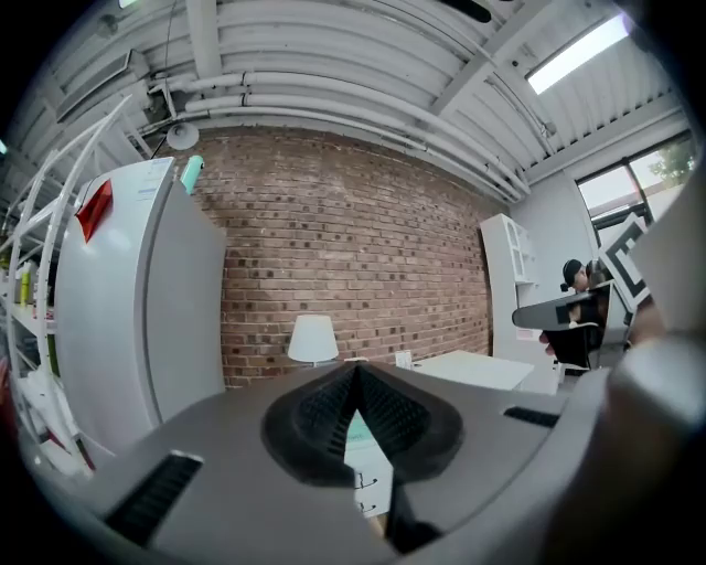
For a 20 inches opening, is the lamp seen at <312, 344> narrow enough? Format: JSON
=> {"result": true}
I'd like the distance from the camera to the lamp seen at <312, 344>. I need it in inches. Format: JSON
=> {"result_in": 22.8}
